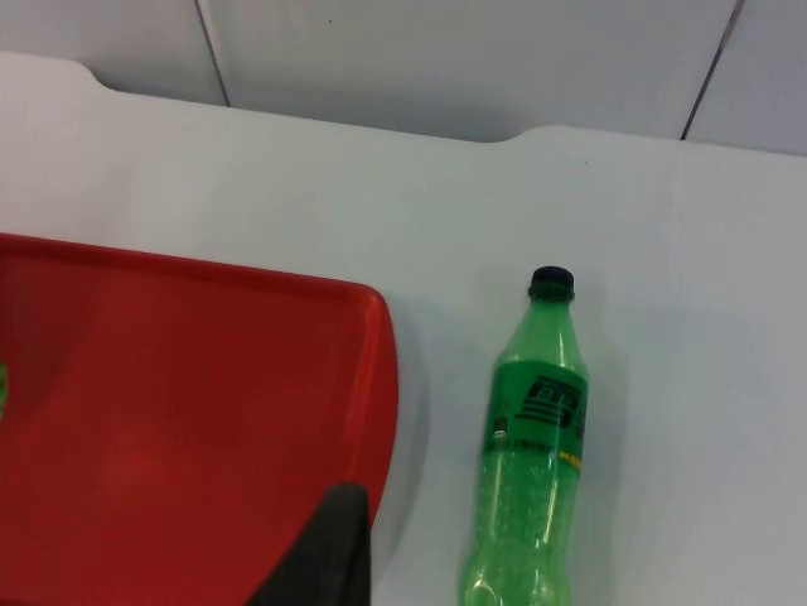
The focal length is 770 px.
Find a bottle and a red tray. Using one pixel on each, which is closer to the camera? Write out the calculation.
Bottle: pixel (536, 410), depth ≈ 46.1 cm
Red tray: pixel (192, 398), depth ≈ 53.2 cm
Compare the depths: 46.1 < 53.2
Answer: bottle
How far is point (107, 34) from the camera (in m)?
0.658
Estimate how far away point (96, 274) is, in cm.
58.3
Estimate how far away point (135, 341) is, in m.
0.554
